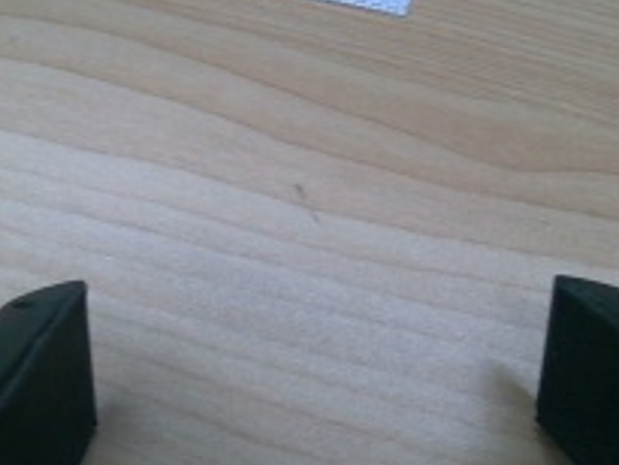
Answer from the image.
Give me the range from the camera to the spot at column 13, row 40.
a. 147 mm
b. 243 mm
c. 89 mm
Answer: a. 147 mm
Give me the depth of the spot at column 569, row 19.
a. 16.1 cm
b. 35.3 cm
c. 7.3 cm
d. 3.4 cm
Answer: a. 16.1 cm
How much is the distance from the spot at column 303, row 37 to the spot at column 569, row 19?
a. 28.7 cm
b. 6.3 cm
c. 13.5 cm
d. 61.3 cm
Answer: b. 6.3 cm
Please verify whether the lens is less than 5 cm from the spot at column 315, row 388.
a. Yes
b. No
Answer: b. No
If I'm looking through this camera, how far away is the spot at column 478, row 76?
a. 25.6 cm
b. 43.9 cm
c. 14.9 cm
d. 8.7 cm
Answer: c. 14.9 cm
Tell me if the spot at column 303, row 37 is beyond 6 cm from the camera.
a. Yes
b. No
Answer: a. Yes
